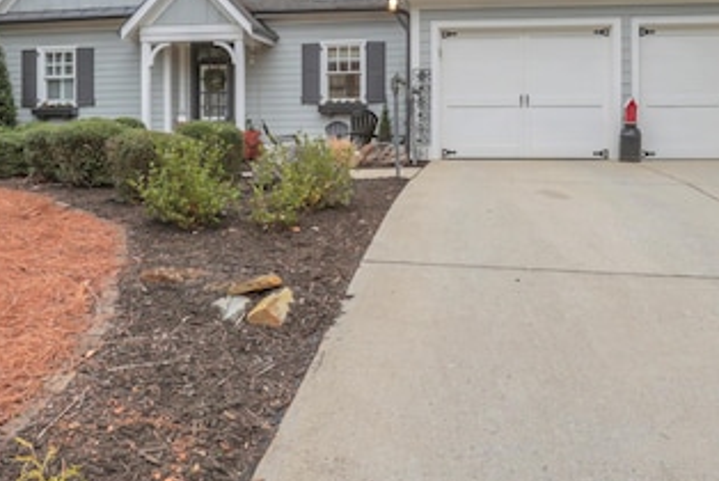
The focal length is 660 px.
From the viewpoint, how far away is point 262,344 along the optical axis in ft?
10.7

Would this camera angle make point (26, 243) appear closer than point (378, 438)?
No

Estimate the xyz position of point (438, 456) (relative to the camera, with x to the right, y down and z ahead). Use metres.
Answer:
(0.28, 0.74, 2.46)

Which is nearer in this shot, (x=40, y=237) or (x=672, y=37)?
(x=40, y=237)

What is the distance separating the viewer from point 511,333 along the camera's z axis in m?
3.41

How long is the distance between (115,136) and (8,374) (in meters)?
4.16

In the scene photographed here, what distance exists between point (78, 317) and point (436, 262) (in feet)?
7.26

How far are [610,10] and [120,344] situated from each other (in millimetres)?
8638

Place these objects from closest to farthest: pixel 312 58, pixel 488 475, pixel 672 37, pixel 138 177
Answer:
1. pixel 488 475
2. pixel 138 177
3. pixel 672 37
4. pixel 312 58

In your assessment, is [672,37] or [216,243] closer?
[216,243]

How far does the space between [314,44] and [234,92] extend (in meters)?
1.83

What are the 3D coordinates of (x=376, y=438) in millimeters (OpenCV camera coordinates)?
(68, 713, 2572)

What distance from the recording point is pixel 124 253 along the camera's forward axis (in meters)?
4.62

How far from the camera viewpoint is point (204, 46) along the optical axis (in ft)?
42.0

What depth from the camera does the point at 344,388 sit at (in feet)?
9.53

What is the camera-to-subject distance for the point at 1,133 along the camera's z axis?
8065 mm

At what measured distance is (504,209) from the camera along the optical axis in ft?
19.6

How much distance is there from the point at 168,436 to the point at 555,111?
8385mm

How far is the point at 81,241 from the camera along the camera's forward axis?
485 centimetres

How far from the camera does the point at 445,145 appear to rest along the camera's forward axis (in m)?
9.80

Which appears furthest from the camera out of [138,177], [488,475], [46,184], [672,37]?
[672,37]

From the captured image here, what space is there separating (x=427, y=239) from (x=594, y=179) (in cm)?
328

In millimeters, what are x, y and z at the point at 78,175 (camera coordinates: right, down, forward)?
(-2979, -732, 7014)
